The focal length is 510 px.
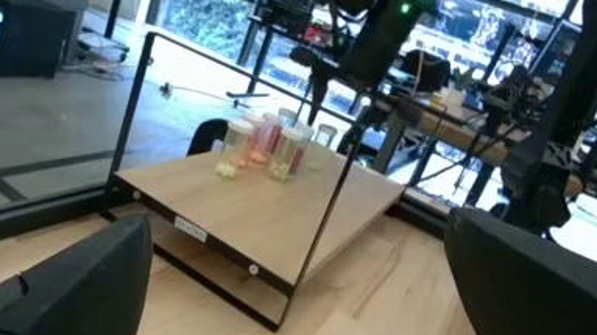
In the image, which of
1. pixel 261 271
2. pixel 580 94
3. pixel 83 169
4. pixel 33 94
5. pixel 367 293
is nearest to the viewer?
pixel 261 271

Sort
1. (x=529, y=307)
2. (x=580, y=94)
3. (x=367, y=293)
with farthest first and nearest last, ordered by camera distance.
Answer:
(x=580, y=94) > (x=367, y=293) > (x=529, y=307)

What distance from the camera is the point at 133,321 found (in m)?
0.09

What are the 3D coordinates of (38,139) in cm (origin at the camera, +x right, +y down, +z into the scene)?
(-119.5, -12.7, 220.8)

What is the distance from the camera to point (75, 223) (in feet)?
1.47

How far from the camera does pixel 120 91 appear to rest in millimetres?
3270

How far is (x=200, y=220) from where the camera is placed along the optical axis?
1.469ft

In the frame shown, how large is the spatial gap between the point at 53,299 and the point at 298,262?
0.38 metres

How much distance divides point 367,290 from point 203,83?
3776mm

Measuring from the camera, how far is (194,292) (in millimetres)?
427

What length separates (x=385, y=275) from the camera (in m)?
0.59

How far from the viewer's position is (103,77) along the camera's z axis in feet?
11.06

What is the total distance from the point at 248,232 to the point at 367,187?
29.3 centimetres

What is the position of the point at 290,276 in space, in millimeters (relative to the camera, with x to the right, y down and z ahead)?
(-8, 89, 418)

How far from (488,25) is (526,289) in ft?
13.06

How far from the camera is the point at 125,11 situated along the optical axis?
13.665 feet

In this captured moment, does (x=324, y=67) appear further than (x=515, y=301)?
Yes

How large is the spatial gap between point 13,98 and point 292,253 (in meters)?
2.58

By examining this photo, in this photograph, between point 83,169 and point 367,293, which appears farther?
point 83,169

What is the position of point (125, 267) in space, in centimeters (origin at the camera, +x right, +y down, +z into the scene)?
(-3.1, 1.8, 8.8)

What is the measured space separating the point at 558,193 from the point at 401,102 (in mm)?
246

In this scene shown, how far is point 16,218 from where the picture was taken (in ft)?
1.31

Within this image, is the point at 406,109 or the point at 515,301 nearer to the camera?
the point at 515,301
